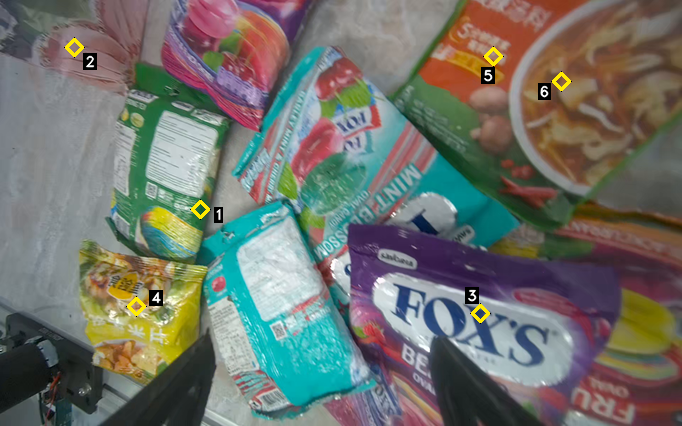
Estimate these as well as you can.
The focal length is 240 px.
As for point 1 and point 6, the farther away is point 1.
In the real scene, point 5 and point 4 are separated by thirty-one centimetres, point to point.
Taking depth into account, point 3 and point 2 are thirty-three centimetres apart.
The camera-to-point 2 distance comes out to nineteen centimetres.
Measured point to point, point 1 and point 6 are twenty-five centimetres apart.
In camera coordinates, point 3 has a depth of thirteen centimetres.
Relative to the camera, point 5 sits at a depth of fourteen centimetres.
